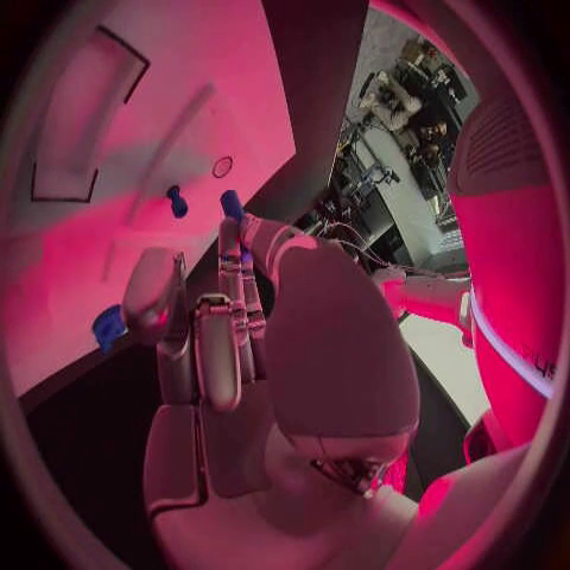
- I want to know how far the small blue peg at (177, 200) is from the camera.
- ~0.109 m.
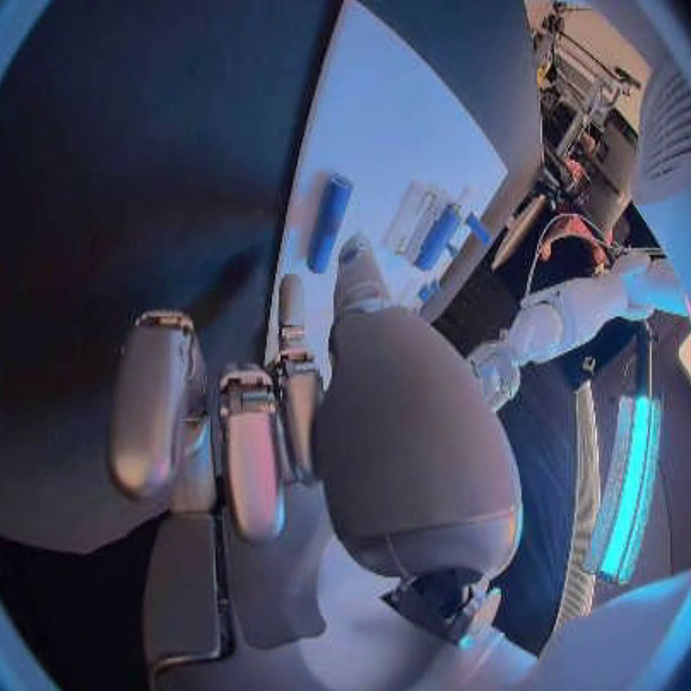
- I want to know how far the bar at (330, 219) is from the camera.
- ~0.116 m.
